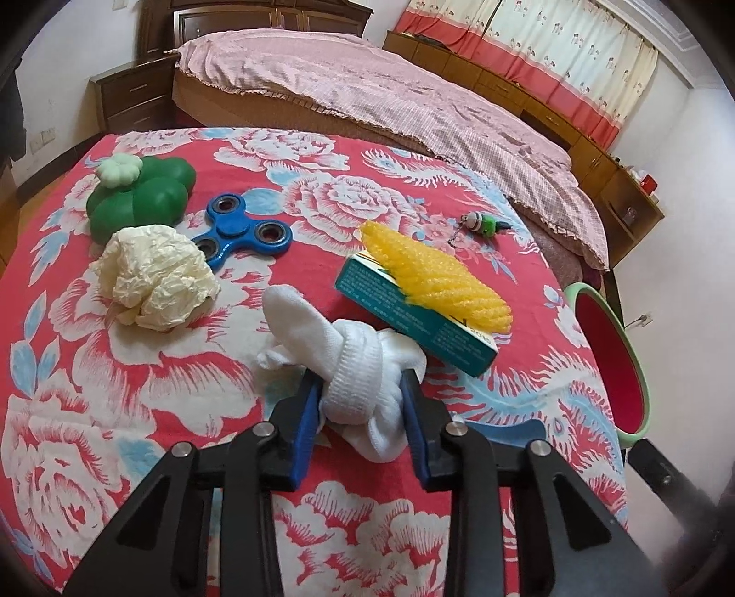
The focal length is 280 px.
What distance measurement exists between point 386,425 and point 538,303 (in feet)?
0.667

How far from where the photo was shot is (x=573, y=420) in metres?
0.165

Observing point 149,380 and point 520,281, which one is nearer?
point 149,380

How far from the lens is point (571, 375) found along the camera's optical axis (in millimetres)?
191

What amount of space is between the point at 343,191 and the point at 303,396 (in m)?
0.190

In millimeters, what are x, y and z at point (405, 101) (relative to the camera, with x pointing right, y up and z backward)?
(119, 578, -652)

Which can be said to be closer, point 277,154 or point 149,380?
point 149,380

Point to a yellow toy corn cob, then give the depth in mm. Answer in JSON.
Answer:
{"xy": [437, 271], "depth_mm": 131}

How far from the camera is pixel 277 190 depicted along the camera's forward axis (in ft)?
0.681

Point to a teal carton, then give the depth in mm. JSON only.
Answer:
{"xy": [414, 317], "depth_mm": 130}

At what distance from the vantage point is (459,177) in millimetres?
329

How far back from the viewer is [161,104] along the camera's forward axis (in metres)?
0.860

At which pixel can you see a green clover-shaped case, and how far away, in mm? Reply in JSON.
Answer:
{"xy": [143, 197], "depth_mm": 135}

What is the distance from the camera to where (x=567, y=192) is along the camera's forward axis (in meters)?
0.559

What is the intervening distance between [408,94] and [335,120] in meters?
0.432

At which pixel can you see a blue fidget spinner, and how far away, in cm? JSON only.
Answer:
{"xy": [244, 230], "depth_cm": 16.2}

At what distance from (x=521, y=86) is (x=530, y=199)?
8.847 feet

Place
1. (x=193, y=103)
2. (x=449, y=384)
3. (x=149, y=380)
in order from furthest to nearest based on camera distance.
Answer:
(x=193, y=103) > (x=449, y=384) > (x=149, y=380)

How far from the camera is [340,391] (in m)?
0.099

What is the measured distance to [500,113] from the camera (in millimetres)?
1285

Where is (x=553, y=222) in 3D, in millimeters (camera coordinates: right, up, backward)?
(452, 195, -546)
